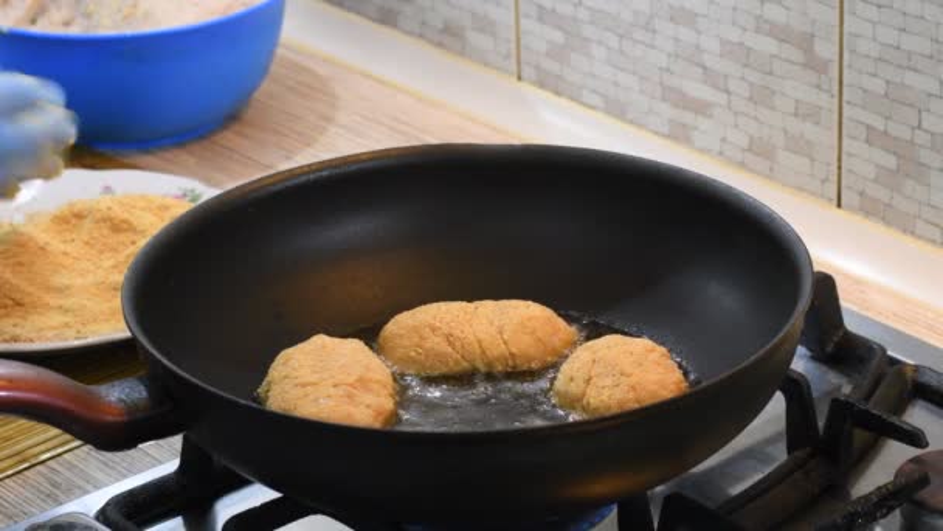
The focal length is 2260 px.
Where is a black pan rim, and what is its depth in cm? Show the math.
Pixel: (452, 152)
Edge pixels: (131, 269), (810, 278)
Size in the image = sqrt((810 - 131)^2 + (278 - 269)^2) = 679 px
Actual size ≈ 28.7 cm
Depth = focal length * actual size / size in the image = 2260 * 28.7 / 679 = 95.5 cm
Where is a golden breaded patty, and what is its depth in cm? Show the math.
Pixel: (475, 337)
Edge pixels: (377, 342), (576, 334)
Size in the image = sqrt((576 - 377)^2 + (342 - 334)^2) = 199 px
Actual size ≈ 8.5 cm
Depth = focal length * actual size / size in the image = 2260 * 8.5 / 199 = 96.5 cm
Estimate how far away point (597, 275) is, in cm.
101.8
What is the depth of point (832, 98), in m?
1.146
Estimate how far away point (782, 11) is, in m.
1.152
